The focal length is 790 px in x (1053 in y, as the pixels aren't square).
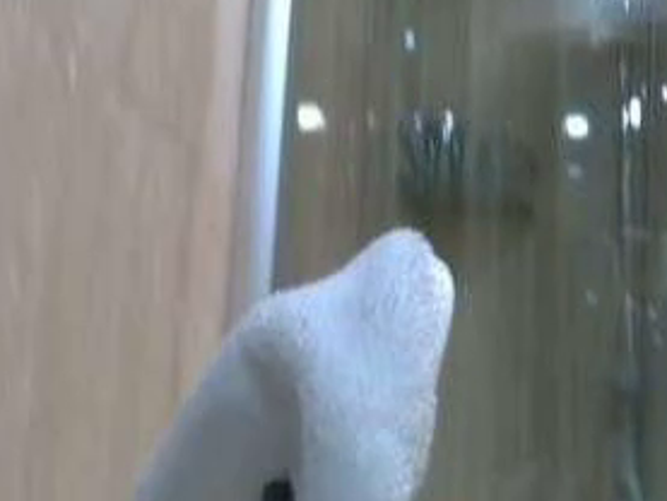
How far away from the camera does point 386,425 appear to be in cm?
17.0

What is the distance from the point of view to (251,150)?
66.9 centimetres

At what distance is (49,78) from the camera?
0.405 metres

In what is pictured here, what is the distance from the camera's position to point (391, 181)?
26.44 inches

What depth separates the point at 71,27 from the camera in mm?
422

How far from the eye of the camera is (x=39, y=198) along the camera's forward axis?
1.313ft

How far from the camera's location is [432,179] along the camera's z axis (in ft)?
2.198

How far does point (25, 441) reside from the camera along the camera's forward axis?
1.292 ft

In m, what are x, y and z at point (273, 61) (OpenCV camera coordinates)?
(-0.054, -0.125, 0.690)

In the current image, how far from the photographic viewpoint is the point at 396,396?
0.564 ft
